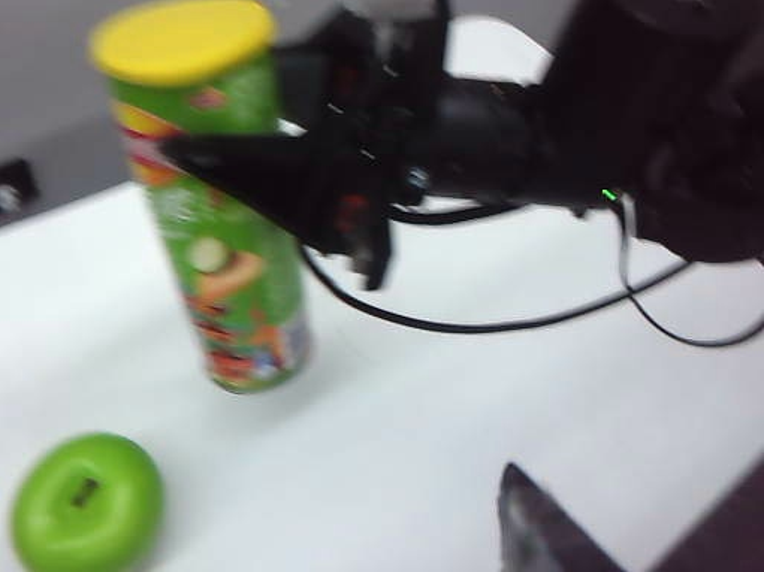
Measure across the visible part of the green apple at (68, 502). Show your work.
Real span: about 7.4 cm
Edge pixels: (15, 502), (162, 502)
Apparent span = 162 - 15 = 147 px
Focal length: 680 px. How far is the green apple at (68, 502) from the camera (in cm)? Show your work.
Depth = focal length * real span / apparent span = 680 * 7.4 / 147 = 34.2 cm
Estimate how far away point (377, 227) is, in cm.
25.2
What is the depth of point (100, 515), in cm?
34.6
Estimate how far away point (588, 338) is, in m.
0.501
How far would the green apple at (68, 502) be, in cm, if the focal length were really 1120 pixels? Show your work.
Depth = focal length * real span / apparent span = 1120 * 7.4 / 147 = 56.4 cm
